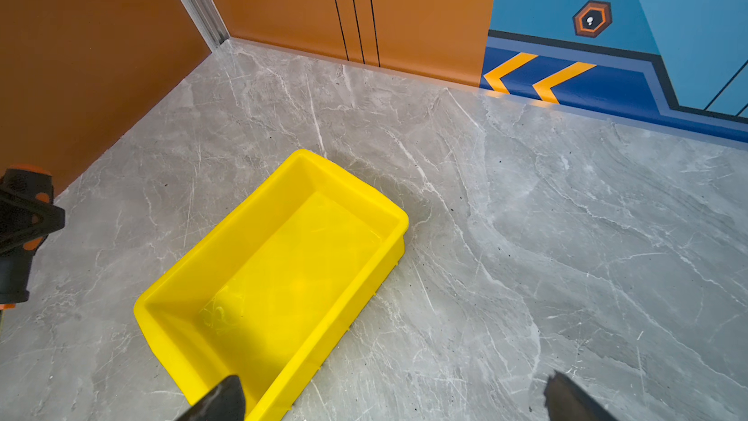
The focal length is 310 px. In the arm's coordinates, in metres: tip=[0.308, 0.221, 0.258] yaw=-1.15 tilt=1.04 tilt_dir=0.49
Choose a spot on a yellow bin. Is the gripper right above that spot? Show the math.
Yellow bin: at (252, 310)
Going straight down, the gripper lands at: (419, 411)
Error right in the picture ≈ -0.194 m
Error up in the picture ≈ 0.098 m
Picture right, in the arm's axes = (cos(yaw), sin(yaw)) = (cos(-1.15), sin(-1.15)) = (0.408, -0.913)
Picture up, in the arm's axes = (-sin(yaw), cos(yaw)) = (0.913, 0.408)
Move = error right × picture right + error up × picture up = -0.194 × (0.408, -0.913) + 0.098 × (0.913, 0.408) = (0.010, 0.217) m
Goal = tip + move = (0.308, 0.221) + (0.010, 0.217) = (0.318, 0.438) m
Length of the move = √(0.010² + 0.217²) = 0.217 m
Lined up (within 0.02 m)? 0.217 ≥ 0.02, so no
